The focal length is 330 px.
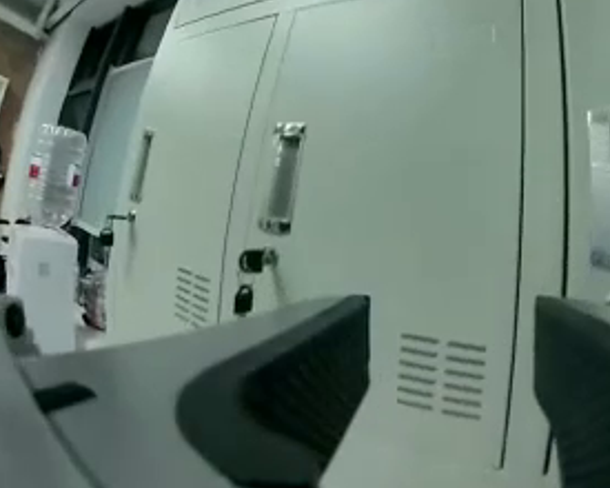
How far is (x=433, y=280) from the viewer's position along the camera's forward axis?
0.800 ft

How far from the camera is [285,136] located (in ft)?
1.107

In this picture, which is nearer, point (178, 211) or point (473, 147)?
point (473, 147)

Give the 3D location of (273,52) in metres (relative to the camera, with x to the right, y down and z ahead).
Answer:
(-0.049, -0.212, 0.358)

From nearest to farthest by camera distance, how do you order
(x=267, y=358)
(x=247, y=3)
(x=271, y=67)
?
(x=267, y=358)
(x=271, y=67)
(x=247, y=3)

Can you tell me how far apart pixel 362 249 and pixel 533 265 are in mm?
135

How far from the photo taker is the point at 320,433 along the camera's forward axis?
8.7 centimetres

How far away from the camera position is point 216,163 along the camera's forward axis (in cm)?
40.4

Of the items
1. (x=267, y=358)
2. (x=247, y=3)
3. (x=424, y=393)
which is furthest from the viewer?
(x=247, y=3)

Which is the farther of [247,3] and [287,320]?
[247,3]

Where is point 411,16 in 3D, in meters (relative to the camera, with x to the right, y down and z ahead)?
(0.085, -0.207, 0.250)

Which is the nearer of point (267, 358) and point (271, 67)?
point (267, 358)

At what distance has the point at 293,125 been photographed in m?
0.330

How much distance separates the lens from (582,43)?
5.97 inches

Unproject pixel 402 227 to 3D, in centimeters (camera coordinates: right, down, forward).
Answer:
(7.4, -1.1, 25.8)

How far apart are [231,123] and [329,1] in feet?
0.587

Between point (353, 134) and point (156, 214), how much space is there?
1.038 ft

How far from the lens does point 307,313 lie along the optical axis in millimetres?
91

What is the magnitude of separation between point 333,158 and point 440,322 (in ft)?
0.542

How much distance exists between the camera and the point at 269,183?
0.348 metres

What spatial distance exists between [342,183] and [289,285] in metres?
0.106

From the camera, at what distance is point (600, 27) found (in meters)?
0.139

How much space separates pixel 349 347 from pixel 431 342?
17.7cm
